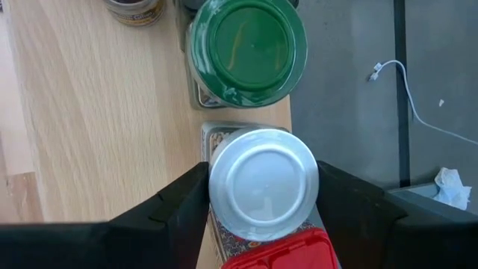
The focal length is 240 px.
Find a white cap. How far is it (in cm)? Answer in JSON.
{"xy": [264, 171], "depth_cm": 9.2}
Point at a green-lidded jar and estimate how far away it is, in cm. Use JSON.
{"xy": [246, 48], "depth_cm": 8.6}
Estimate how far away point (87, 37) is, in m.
0.168
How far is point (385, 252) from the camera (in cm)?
6.2
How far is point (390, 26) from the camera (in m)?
1.282
